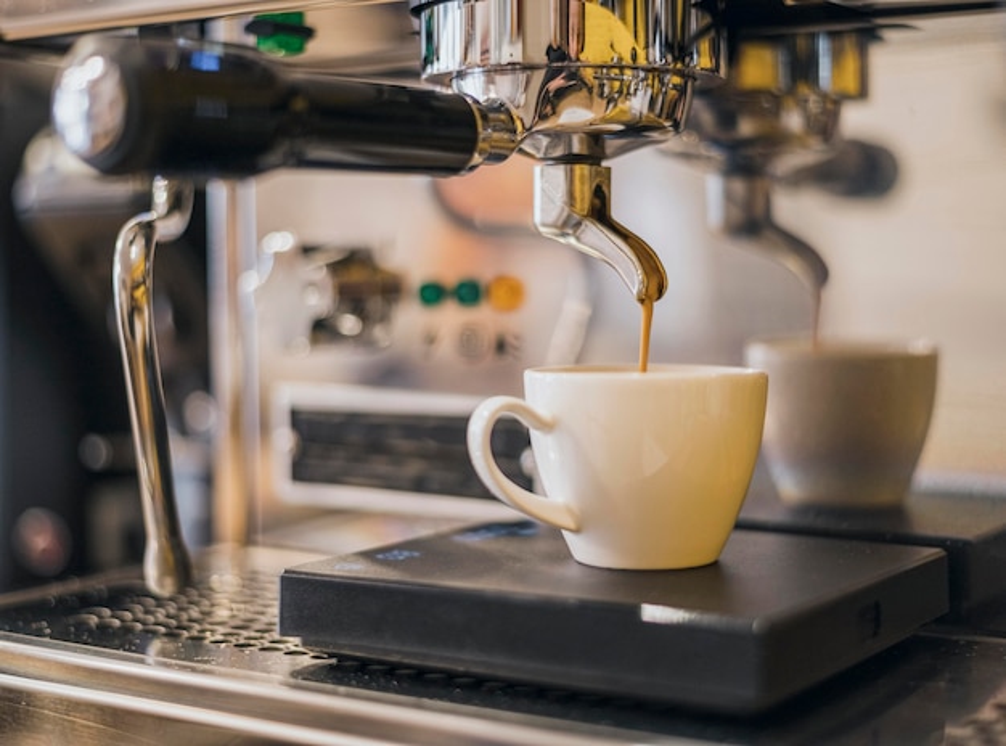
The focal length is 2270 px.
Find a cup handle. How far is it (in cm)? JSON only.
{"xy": [497, 475], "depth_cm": 62.9}
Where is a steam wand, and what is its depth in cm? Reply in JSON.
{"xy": [148, 380], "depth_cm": 69.1}
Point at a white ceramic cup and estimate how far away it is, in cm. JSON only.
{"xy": [632, 459], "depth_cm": 62.1}
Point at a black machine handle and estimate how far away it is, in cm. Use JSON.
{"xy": [256, 116], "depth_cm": 54.0}
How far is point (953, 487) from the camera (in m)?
0.729
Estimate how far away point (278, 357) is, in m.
0.886
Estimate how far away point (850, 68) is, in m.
0.737
